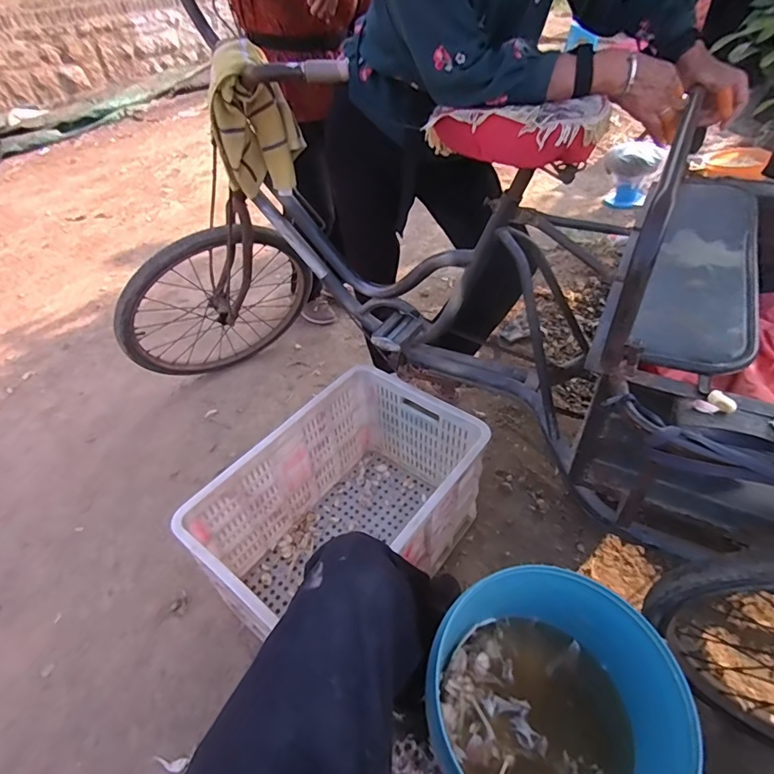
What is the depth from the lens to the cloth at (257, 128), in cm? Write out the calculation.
Edge pixels: (222, 41), (279, 191)
True size across the line of sight ≈ 30.5 cm
Size in pixels = √((279 − 222)² + (191 − 41)²) = 160 px
Focal length ≈ 470 px
Distance = focal length × true size / size in pixels = 470 × 30.5 / 160 = 89.6 cm
